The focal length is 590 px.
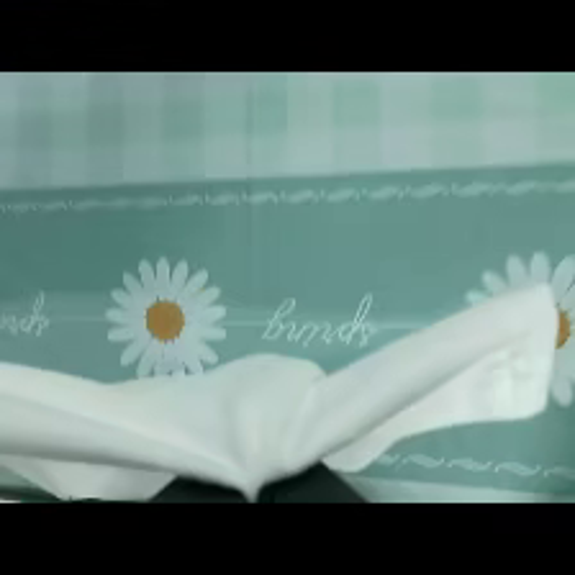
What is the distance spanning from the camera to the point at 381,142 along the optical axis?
495 millimetres

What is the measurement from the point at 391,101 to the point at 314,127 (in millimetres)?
67

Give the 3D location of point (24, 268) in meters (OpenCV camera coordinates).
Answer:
(-0.224, -0.052, 0.586)

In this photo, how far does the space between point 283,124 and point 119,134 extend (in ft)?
0.523

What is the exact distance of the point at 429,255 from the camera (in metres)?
0.479

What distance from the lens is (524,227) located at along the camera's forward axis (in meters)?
0.460

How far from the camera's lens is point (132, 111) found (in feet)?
1.827

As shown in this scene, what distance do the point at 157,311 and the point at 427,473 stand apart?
275mm

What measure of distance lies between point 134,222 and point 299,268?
0.165 meters

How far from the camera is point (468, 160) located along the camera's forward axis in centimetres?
47.5

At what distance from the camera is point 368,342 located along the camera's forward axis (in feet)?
1.612

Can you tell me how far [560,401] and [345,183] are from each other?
0.797 ft

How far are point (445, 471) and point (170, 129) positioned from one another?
1.266 feet

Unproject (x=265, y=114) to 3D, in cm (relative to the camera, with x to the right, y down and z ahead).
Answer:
(1.4, -18.4, 52.4)

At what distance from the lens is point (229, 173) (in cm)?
53.1

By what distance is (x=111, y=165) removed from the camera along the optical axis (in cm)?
56.2

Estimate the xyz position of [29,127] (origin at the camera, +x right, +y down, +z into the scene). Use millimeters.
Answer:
(-220, -193, 589)

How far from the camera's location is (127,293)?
55.6cm
